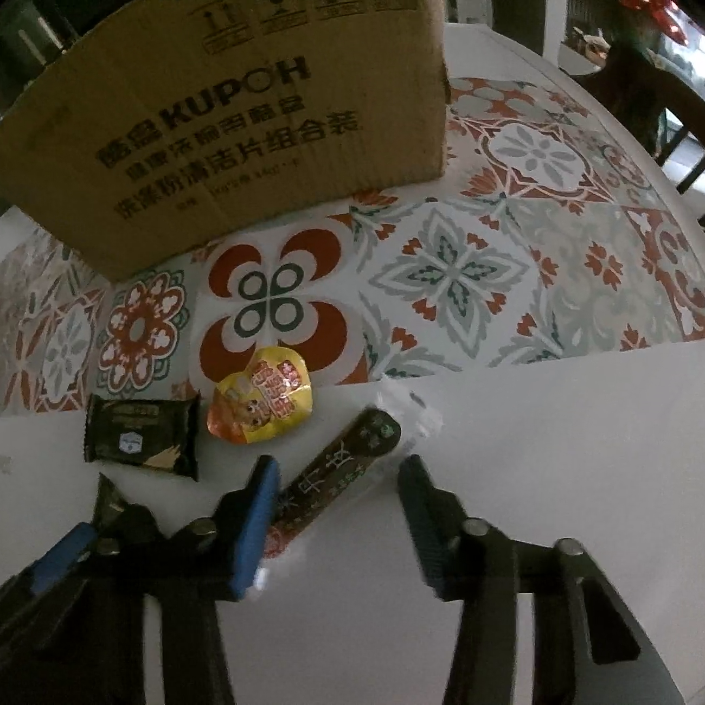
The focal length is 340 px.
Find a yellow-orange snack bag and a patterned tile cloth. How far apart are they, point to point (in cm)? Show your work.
Yellow-orange snack bag: pixel (261, 402), depth: about 12.7 cm
Patterned tile cloth: pixel (544, 248), depth: about 14.0 cm
Difference in the image plane: about 15.6 cm
Depth difference = 14.0 - 12.7 = 1.3 cm
Total distance = sqrt(difference in the image plane^2 + depth difference^2) = sqrt(15.6^2 + 1.3^2) = 15.7 cm
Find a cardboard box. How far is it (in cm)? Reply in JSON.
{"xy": [186, 123], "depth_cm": 10.3}
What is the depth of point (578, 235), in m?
0.138
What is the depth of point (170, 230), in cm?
16.3
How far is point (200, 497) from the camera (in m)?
0.136
